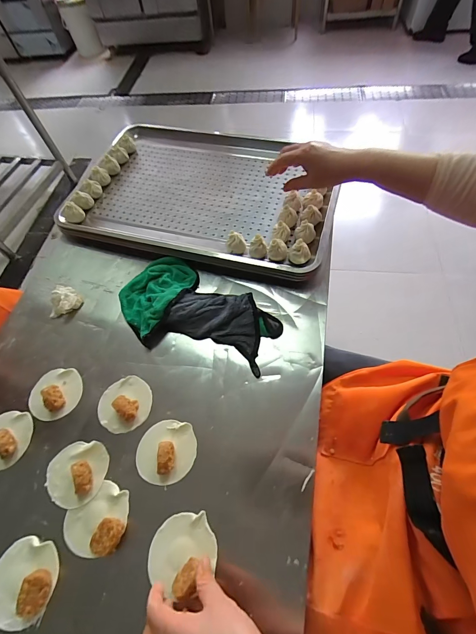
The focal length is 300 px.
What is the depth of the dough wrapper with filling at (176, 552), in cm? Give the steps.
Edge pixels: (172, 515), (171, 598)
Physical size ≈ 10.2 cm
Size in pixels = sqrt((172 - 171)^2 + (598 - 515)^2) = 83 px
Distance = focal length * physical size / size in pixels = 300 * 10.2 / 83 = 36.9 cm
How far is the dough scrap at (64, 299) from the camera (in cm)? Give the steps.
Edge pixels: (50, 301), (83, 301)
Physical size ≈ 6.2 cm
Size in pixels = 83 - 50 = 33 px
Distance = focal length * physical size / size in pixels = 300 * 6.2 / 33 = 56.4 cm
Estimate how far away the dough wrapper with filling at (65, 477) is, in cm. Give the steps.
Edge pixels: (77, 441), (77, 508)
Physical size ≈ 9.4 cm
Size in pixels = 508 - 441 = 67 px
Distance = focal length * physical size / size in pixels = 300 * 9.4 / 67 = 42.1 cm
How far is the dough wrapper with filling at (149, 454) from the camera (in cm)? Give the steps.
Edge pixels: (166, 419), (166, 486)
Physical size ≈ 9.5 cm
Size in pixels = 486 - 419 = 67 px
Distance = focal length * physical size / size in pixels = 300 * 9.5 / 67 = 42.5 cm
